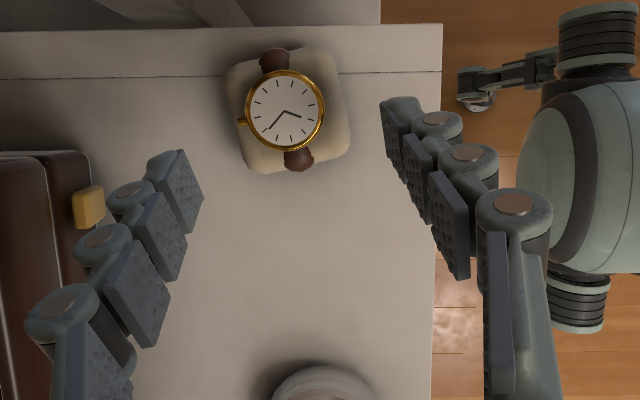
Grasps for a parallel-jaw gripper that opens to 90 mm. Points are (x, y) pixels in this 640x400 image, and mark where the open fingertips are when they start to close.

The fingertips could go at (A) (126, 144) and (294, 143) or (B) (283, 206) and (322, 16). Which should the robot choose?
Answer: B

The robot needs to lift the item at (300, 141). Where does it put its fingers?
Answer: [[214, 126], [365, 95]]

